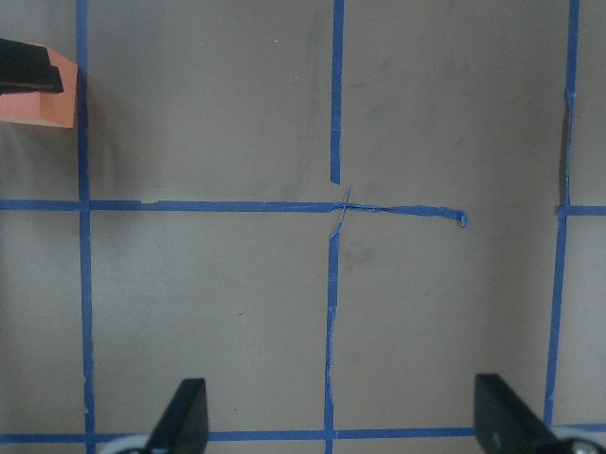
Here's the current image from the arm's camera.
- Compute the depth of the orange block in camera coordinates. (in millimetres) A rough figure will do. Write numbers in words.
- three hundred seventy-three millimetres
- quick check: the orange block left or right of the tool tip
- left
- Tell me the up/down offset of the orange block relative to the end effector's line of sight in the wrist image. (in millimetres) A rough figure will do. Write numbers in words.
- up: one hundred thirty-seven millimetres
